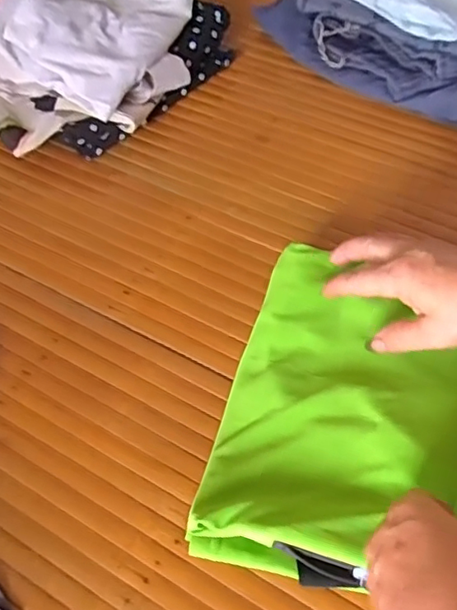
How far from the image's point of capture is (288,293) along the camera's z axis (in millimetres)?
441

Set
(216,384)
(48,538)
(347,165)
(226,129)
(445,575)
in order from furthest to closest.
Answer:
1. (226,129)
2. (347,165)
3. (216,384)
4. (48,538)
5. (445,575)

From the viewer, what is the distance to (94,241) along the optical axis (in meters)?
0.563

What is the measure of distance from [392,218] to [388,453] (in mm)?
255

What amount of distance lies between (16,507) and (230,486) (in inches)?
6.36

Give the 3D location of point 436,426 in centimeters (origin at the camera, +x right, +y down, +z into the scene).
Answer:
(14.1, 8.2, 35.7)

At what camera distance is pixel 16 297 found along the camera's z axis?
0.532 meters

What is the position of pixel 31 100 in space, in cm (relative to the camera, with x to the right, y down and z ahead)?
(-19.3, -19.4, 64.6)

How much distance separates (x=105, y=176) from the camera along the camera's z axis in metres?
0.622

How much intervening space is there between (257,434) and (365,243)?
15.7 cm

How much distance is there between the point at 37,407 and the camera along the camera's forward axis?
452 millimetres

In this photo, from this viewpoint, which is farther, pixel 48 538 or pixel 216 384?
pixel 216 384

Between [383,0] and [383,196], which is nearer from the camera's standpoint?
[383,196]

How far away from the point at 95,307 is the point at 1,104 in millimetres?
257

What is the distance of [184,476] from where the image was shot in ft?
1.301

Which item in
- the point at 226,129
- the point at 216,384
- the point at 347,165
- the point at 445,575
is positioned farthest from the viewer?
the point at 226,129

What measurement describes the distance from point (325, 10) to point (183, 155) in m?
0.229

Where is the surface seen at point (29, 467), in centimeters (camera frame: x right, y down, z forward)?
(-14.8, 12.4, 41.9)

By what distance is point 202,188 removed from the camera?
593mm

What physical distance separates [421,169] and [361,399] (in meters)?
0.291

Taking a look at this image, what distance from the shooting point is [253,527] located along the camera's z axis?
12.76 inches

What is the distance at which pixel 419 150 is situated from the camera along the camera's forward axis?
593mm
